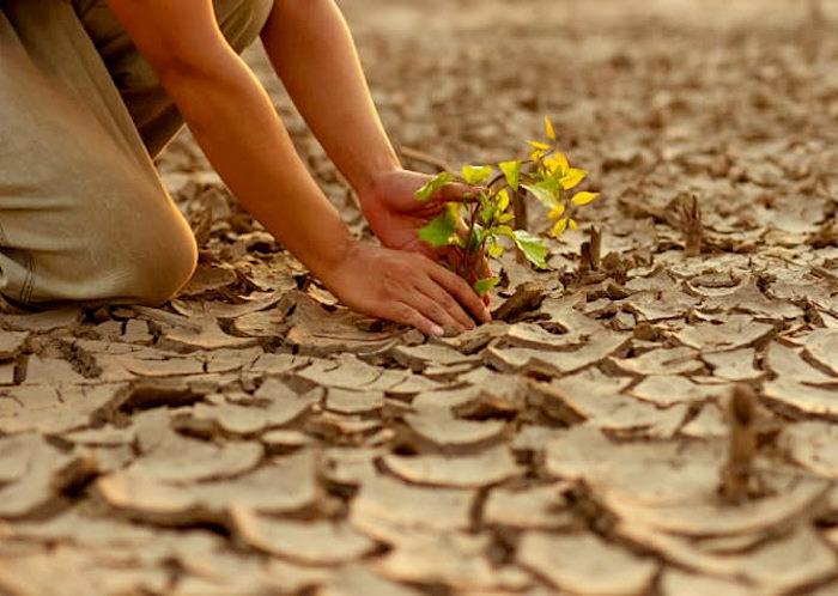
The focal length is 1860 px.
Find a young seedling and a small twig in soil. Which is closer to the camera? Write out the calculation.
Young seedling: at (497, 208), depth ≈ 183.3 cm
Small twig in soil: at (740, 445), depth ≈ 148.8 cm
Compare the depths: 148.8 < 183.3
Answer: small twig in soil
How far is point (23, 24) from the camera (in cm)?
192.9
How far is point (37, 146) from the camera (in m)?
1.875
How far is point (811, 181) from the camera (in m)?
2.504
